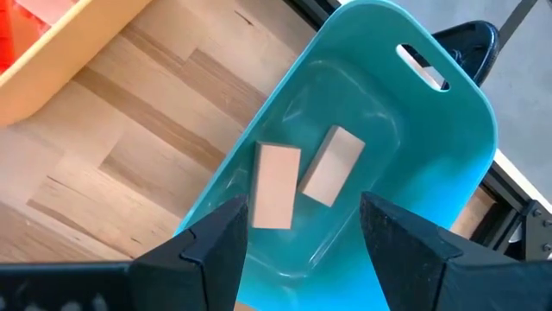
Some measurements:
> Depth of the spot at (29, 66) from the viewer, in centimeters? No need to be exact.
13 centimeters.
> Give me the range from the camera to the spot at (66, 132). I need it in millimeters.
194 millimeters.
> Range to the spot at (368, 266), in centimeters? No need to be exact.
22 centimeters.
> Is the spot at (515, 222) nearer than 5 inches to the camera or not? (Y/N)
N.
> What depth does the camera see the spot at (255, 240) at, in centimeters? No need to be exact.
23 centimeters.
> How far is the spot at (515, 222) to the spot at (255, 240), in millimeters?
263 millimeters.
